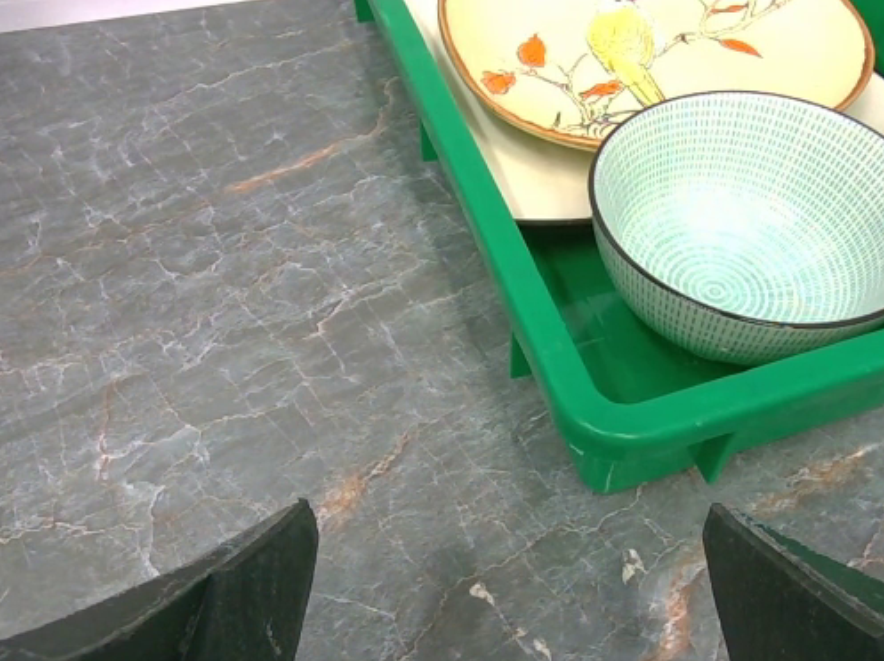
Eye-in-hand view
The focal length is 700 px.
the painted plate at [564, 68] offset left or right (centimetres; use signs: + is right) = +2.5
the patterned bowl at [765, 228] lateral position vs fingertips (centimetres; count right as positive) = +9.5
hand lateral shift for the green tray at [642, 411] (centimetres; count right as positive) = +3.3
